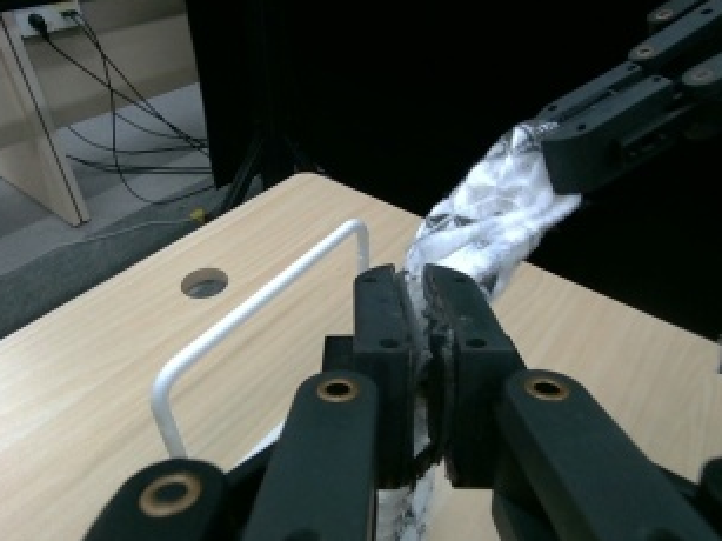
Is point (222, 168) more in the foreground than point (151, 295)?

No.

So how far away from us is point (76, 107) in this picture? Measure in m. Roughly is fine. Reply in plain English.

About 1.5 m from the camera.

What's the camera-distance offset of point (95, 163) beyond point (5, 433)? Measure in m. Roughly is fine. Reply in plain English.

1.6 m behind.

In three-dimensional space, how far apart are point (222, 168) and point (5, 433)? Measure in m. Roughly is fine. Reply in plain English.

Best guess: 1.3 m.

So how far is point (151, 295) from point (158, 234)? Measure in m. Roughly is fine. Reply in plain English.

About 1.2 m.

